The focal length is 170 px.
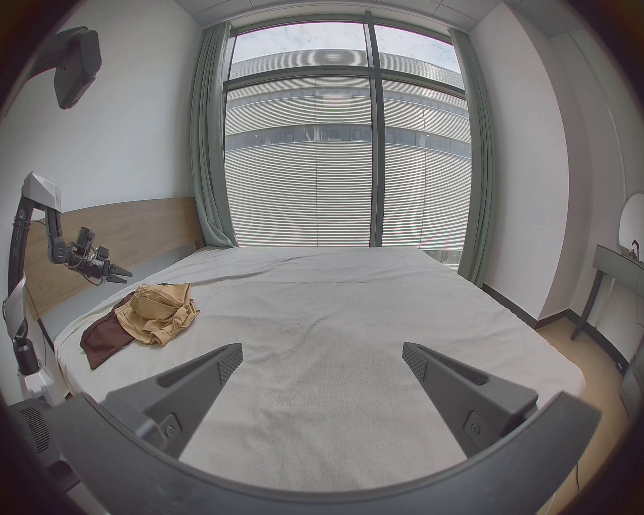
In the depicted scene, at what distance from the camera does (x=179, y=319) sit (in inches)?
17.44

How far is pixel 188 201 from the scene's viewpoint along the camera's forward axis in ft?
4.07

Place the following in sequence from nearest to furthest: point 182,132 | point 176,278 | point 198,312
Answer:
point 198,312, point 176,278, point 182,132

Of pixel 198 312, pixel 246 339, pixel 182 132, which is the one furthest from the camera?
pixel 182 132

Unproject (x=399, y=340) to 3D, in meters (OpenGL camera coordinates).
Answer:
(0.216, -0.229, -0.431)

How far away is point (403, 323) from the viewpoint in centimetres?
50.1

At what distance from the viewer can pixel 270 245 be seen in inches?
61.57

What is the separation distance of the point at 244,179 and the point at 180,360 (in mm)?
1452

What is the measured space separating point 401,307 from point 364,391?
0.37m

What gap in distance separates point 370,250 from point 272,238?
2.854 feet

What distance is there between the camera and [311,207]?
147.4 cm

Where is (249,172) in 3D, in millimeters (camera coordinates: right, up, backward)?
(-636, 749, -1369)

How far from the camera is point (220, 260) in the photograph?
1.11 m

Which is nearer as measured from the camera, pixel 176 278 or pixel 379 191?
pixel 176 278

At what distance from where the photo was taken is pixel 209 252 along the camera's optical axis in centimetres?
127.8

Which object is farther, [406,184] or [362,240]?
[362,240]

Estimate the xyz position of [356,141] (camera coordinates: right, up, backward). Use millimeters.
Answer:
(298, 997, -1315)

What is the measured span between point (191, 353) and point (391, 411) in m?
0.51

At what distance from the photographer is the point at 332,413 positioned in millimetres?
259

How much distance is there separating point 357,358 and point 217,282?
746 millimetres

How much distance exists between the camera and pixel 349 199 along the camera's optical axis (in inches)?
57.50

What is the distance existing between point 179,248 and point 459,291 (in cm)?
187.6

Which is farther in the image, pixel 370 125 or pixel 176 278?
pixel 370 125
